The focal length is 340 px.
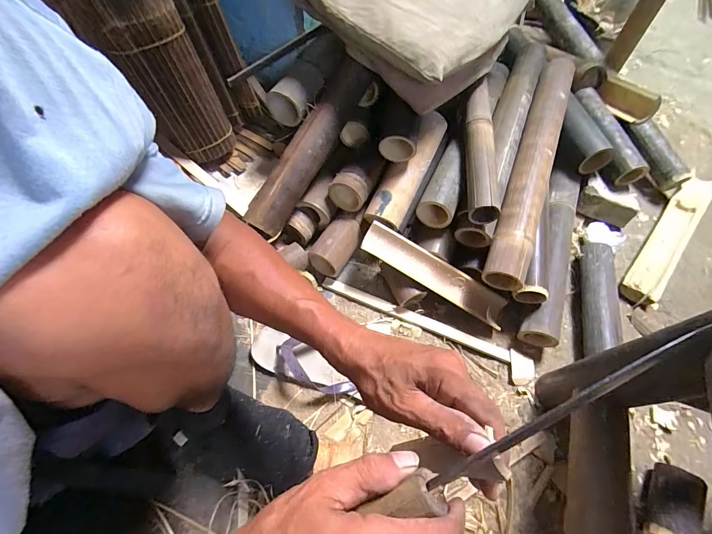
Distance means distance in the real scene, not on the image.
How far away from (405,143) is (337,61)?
7.97 inches

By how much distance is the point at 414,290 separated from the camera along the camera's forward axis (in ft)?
2.005

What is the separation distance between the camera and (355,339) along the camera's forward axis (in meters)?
0.293

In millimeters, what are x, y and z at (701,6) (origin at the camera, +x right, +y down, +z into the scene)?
(1283, -968, 1248)

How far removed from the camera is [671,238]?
2.411 feet

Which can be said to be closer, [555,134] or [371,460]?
[371,460]

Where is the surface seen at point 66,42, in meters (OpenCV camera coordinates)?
(-0.128, -0.099, 0.148)

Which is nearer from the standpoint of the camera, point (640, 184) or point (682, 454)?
point (682, 454)

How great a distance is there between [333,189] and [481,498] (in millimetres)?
567

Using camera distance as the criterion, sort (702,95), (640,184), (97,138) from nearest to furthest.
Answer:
1. (97,138)
2. (640,184)
3. (702,95)

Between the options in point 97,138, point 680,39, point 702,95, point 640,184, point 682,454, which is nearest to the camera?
point 97,138

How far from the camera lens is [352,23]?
52.5cm

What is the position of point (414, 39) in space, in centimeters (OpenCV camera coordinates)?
(9.0, -34.6, 51.3)

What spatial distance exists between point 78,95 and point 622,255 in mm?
931

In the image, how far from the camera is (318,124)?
59.2 cm

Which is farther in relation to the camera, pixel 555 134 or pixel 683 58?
pixel 683 58

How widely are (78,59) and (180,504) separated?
557mm

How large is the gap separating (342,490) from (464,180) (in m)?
0.545

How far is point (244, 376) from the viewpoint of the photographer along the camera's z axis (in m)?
0.565

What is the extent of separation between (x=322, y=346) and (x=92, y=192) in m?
0.204

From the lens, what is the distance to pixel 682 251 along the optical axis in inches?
27.83

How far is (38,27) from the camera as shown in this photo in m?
0.137

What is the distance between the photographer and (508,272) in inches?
21.38
